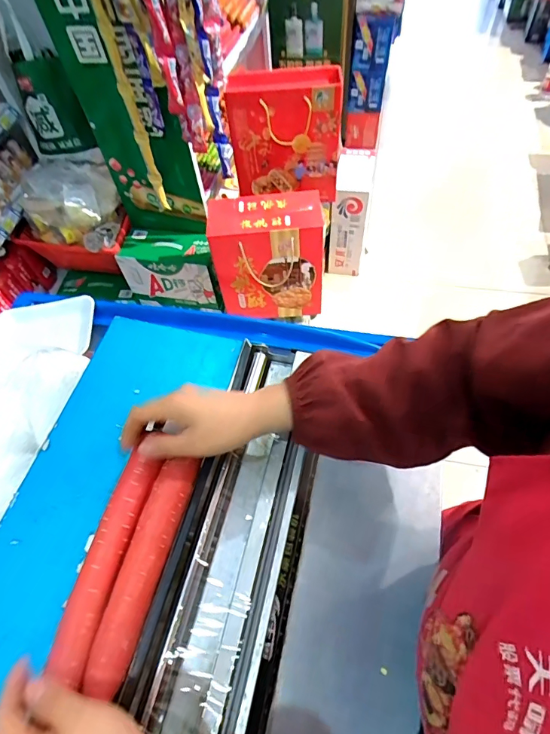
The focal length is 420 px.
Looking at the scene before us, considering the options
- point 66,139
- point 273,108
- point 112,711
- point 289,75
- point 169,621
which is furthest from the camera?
point 66,139

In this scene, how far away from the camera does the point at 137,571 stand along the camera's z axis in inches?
13.82

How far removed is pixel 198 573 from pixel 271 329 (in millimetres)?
419

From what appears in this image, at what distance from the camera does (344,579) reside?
0.435 metres

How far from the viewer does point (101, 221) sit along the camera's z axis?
4.688 ft

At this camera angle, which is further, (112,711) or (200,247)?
(200,247)

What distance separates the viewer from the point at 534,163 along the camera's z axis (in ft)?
7.134

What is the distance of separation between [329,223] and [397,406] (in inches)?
55.32

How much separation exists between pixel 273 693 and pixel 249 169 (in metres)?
1.293

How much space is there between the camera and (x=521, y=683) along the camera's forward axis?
0.607ft

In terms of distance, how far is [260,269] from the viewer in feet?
4.090

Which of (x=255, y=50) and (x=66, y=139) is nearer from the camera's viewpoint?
(x=66, y=139)

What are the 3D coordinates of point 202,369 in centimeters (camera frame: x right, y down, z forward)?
(-8.5, 0.3, 49.7)

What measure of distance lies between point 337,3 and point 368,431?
2.022 meters

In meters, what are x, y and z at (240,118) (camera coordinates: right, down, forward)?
(-0.095, -0.687, 1.170)

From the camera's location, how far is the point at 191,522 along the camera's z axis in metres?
0.394

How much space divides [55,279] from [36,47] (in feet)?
2.773

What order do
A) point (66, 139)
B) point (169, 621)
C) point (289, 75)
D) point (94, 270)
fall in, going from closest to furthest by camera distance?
point (169, 621) → point (289, 75) → point (66, 139) → point (94, 270)

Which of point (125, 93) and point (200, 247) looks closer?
point (125, 93)

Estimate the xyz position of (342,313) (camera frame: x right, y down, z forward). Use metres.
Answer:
(0.305, -0.243, 1.908)

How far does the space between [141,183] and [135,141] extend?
0.617 ft

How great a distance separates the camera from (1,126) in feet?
4.531

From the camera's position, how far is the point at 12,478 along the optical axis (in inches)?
20.09
